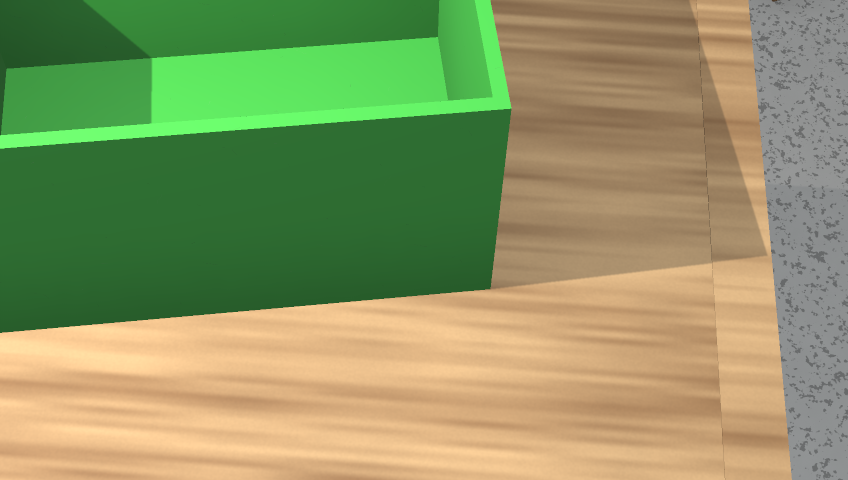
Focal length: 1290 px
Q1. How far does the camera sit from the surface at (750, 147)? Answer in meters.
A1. 0.358

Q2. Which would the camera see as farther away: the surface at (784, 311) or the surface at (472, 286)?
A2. surface at (784, 311)

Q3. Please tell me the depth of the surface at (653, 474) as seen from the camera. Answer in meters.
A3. 0.304

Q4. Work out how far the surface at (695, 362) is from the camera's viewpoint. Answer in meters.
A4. 0.320

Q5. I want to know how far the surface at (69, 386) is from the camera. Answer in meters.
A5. 0.314

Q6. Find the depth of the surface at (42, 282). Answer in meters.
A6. 0.305

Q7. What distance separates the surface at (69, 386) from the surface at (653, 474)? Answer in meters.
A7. 0.142

